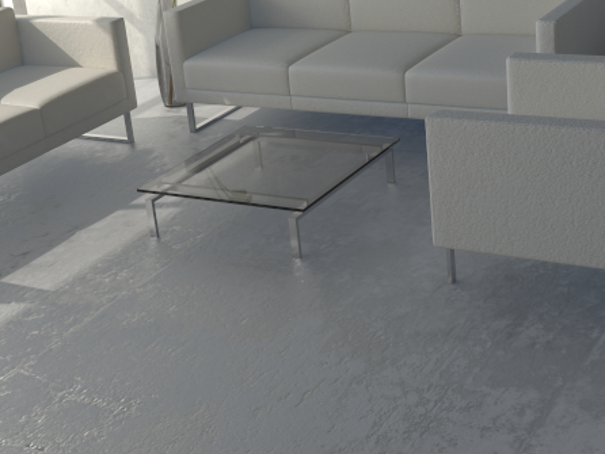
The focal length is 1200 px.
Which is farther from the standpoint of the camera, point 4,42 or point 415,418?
point 4,42

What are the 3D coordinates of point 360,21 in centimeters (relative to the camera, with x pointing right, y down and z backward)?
(27, -98, -571)

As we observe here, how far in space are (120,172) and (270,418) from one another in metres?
2.26

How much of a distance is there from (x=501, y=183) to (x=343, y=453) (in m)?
1.01

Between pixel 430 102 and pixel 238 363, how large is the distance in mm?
1828

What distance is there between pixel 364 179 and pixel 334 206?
294mm

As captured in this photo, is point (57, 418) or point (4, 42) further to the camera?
point (4, 42)

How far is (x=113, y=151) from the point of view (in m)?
5.59

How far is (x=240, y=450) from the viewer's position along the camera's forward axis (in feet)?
10.4

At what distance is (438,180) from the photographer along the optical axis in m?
3.73

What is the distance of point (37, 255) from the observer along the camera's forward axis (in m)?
4.51

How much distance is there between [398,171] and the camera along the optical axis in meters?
4.96

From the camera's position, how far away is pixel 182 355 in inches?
144

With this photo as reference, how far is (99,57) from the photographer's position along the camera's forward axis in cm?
556

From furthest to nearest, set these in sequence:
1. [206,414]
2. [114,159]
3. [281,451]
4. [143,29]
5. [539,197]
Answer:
1. [143,29]
2. [114,159]
3. [539,197]
4. [206,414]
5. [281,451]

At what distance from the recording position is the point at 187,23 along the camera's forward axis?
5562 mm

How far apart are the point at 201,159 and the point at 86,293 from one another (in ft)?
2.83

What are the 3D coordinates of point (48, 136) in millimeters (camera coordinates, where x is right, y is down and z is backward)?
(-1101, -393, -5166)

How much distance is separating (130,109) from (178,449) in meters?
2.73

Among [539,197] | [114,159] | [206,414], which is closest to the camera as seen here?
[206,414]

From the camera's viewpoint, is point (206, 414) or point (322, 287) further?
point (322, 287)

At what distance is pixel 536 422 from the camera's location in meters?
3.15

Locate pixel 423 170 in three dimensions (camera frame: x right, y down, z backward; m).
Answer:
(0.50, -0.23, -4.94)
